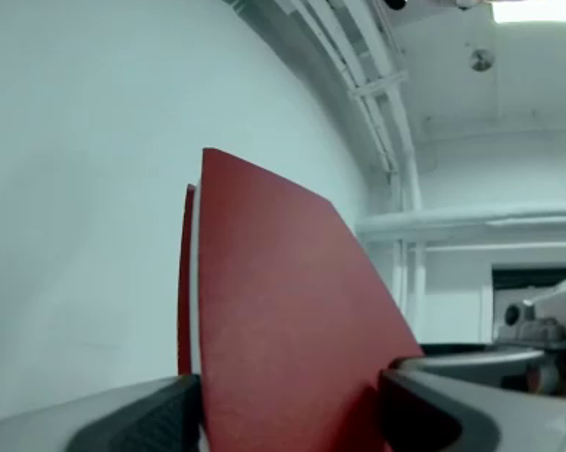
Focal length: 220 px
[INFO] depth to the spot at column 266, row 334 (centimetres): 8.4
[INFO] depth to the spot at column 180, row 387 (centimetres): 5.5
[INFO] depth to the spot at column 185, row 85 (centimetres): 77.8
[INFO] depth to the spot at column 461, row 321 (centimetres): 149.4
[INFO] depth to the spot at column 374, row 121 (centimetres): 173.6
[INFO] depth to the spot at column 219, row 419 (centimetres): 5.0
